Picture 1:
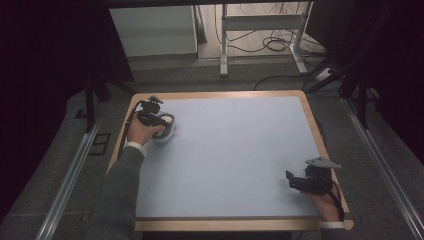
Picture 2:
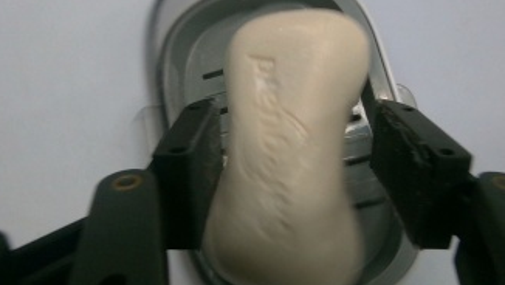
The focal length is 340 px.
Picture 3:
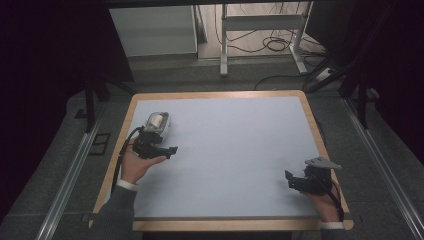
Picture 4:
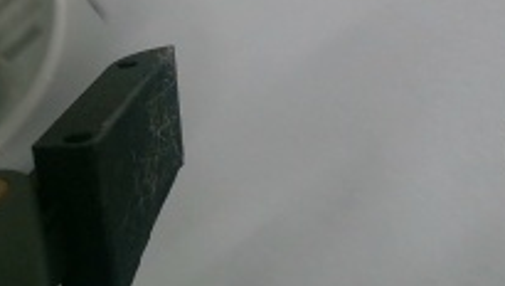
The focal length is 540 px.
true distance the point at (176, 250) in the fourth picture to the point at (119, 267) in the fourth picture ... 9 centimetres
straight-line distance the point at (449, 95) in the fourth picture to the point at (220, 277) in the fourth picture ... 10 centimetres
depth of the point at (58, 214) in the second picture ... 16 centimetres
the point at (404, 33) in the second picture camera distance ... 17 centimetres
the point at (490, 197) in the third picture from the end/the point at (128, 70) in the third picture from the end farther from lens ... the point at (128, 70) in the third picture from the end
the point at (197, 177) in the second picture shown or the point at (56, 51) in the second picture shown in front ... the point at (197, 177) in the second picture shown
